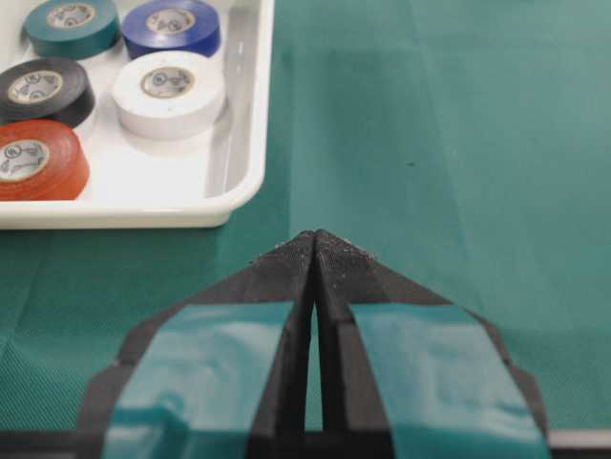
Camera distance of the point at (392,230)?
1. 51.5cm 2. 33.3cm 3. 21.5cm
2.
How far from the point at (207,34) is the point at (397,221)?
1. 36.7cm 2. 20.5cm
2.
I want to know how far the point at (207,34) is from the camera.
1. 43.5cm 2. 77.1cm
1.
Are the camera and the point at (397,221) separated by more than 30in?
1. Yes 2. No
2.
